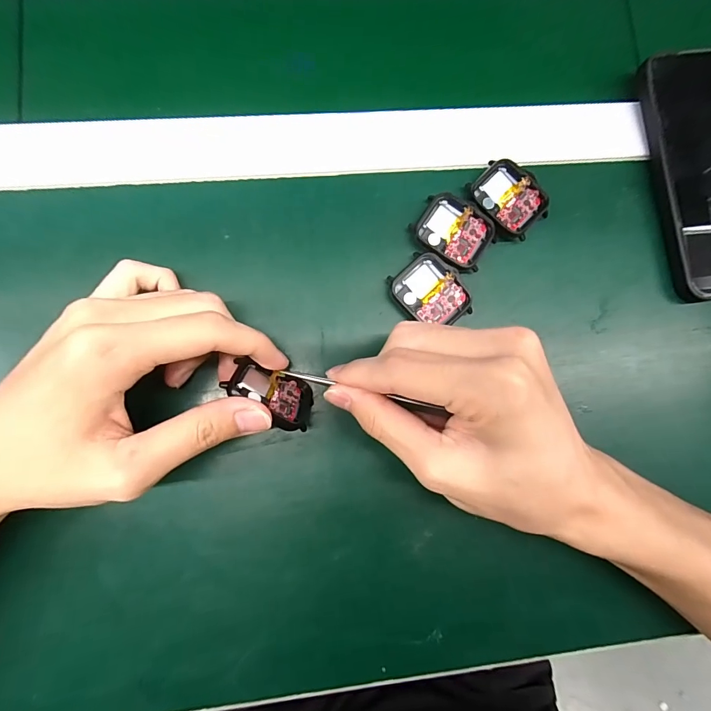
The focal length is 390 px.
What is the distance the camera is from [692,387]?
25.0cm

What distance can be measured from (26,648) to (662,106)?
0.491m

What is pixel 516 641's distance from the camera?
0.765 feet

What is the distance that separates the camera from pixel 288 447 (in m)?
0.226

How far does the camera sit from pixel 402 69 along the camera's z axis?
1.970ft

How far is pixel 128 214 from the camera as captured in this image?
233 mm

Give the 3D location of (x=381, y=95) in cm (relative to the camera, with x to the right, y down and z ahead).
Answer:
(4.2, -41.8, 62.5)

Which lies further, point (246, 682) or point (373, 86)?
point (373, 86)

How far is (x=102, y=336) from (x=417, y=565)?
7.89 inches

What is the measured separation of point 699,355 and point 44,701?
0.427 meters

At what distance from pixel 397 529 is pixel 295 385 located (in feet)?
0.337

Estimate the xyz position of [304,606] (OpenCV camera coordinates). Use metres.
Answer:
(-0.029, 0.142, 0.220)

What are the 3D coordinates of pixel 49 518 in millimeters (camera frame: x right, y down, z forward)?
(-163, 87, 207)

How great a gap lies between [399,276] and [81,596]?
0.822 feet

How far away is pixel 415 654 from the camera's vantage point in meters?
0.220

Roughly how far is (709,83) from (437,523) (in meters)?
0.334

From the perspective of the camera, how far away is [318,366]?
23.2 centimetres

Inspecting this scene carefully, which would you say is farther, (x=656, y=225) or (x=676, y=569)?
(x=656, y=225)

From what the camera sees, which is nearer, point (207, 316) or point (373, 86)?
point (207, 316)

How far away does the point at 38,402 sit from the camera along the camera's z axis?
0.156 m

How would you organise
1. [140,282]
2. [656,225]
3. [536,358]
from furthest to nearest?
[656,225] > [140,282] > [536,358]

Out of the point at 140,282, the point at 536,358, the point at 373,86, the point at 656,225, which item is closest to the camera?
the point at 536,358

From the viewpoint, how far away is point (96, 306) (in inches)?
6.74
